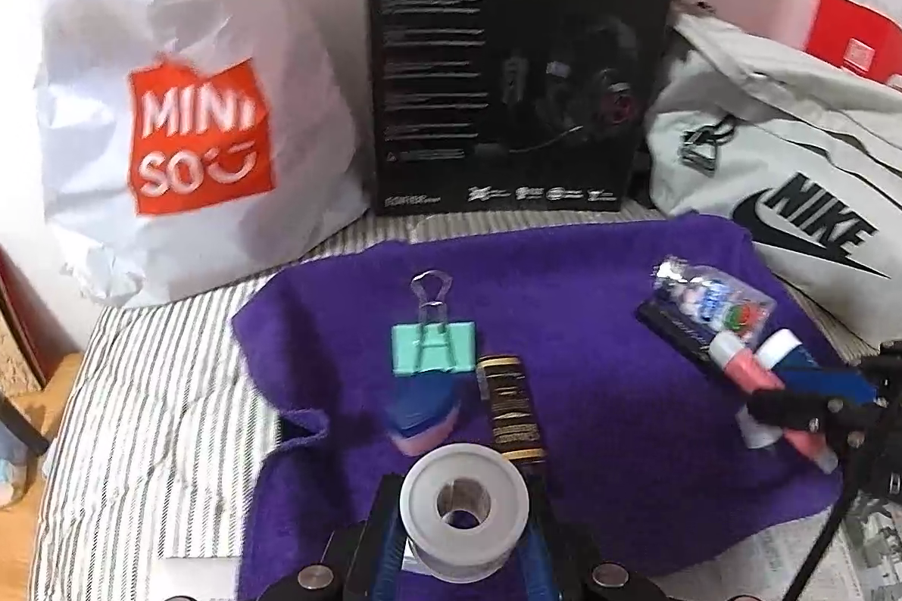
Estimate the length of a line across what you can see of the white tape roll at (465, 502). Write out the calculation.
Actual size: about 2.8 cm
Edges: (406, 531), (526, 491)
Size in pixels = sqrt((526 - 406)^2 + (531 - 491)^2) = 126 px
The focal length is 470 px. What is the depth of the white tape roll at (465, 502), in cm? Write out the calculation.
Distance from the camera = focal length * actual size / size in pixels = 470 * 2.8 / 126 = 10.4 cm
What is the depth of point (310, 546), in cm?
16.2
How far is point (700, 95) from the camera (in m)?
0.281
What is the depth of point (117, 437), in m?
0.221
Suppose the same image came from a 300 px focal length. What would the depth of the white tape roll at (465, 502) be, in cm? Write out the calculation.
Distance from the camera = focal length * actual size / size in pixels = 300 * 2.8 / 126 = 6.7 cm
